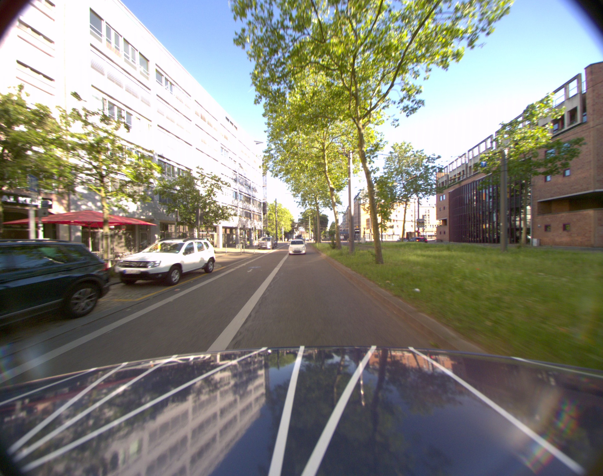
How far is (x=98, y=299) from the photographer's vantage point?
485cm

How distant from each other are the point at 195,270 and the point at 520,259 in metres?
16.5

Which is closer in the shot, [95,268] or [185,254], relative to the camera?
[95,268]

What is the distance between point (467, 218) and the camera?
41.1m

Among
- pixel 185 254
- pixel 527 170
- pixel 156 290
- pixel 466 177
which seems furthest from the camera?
pixel 466 177

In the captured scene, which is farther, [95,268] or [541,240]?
[541,240]

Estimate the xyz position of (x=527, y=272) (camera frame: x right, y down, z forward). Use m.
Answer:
(8.77, 1.26, 8.28)

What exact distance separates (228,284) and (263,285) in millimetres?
1403

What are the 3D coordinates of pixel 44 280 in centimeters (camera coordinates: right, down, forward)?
(-468, 74, 384)

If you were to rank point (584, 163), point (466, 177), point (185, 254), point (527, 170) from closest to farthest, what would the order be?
point (185, 254)
point (527, 170)
point (584, 163)
point (466, 177)

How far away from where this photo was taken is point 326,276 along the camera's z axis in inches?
346

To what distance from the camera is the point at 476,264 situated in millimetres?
11067

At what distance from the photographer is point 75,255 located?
458 cm

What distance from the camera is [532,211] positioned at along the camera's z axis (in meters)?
30.3

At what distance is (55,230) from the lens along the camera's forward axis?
1680 centimetres

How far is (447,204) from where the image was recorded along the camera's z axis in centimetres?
5555

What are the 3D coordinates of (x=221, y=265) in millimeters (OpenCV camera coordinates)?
(-5234, 1617, 13592)

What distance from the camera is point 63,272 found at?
4190 millimetres

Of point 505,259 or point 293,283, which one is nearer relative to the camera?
point 293,283

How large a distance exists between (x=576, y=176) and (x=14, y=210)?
5092 centimetres

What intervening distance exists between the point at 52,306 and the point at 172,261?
3.54m

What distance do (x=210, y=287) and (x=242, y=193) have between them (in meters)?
36.7

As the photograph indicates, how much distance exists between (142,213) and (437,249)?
1124 inches
